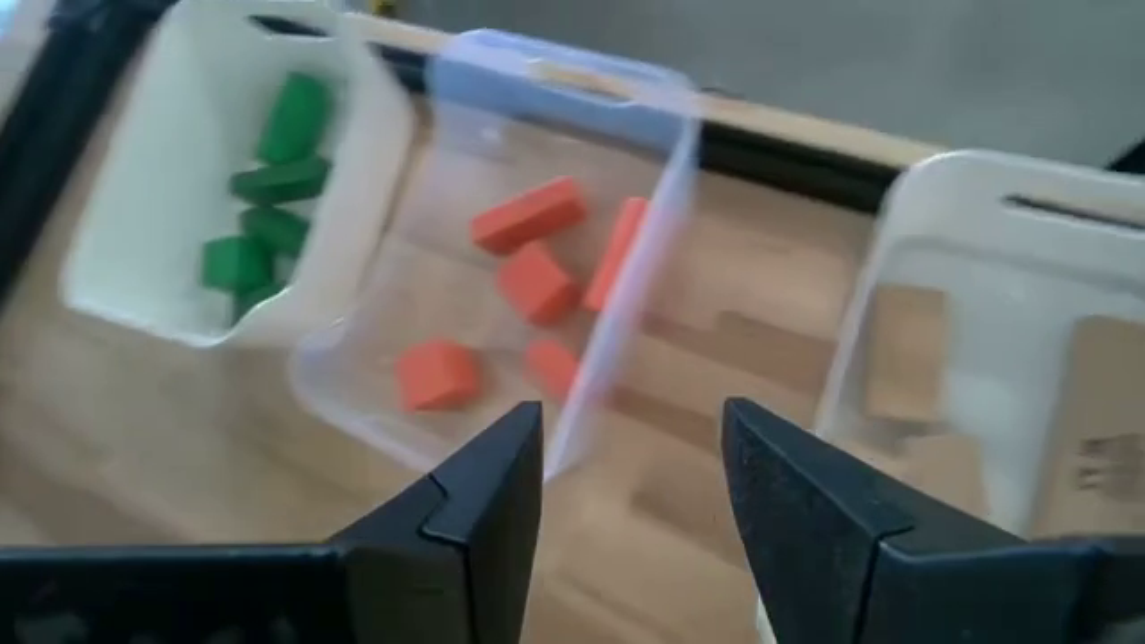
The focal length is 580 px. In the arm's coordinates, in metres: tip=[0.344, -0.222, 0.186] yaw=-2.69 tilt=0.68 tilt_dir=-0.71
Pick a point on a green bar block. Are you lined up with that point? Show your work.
Green bar block: at (292, 131)
Where the gripper would land, going straight down: (724, 453)
Error right in the picture ≈ -0.268 m
Error up in the picture ≈ 0.213 m
Picture right, in the arm's axes = (cos(yaw), sin(yaw)) = (cos(-2.69), sin(-2.69)) = (-0.900, -0.436)
Picture up, in the arm's axes = (-sin(yaw), cos(yaw)) = (0.436, -0.900)
Move = error right × picture right + error up × picture up = -0.268 × (-0.900, -0.436) + 0.213 × (0.436, -0.900) = (0.334, -0.075) m
Goal = tip + move = (0.344, -0.222) + (0.334, -0.075) = (0.678, -0.297) m
Length of the move = √(0.334² + (-0.075)²) = 0.342 m
Lined up (within 0.02 m)? 0.342 ≥ 0.02, so no
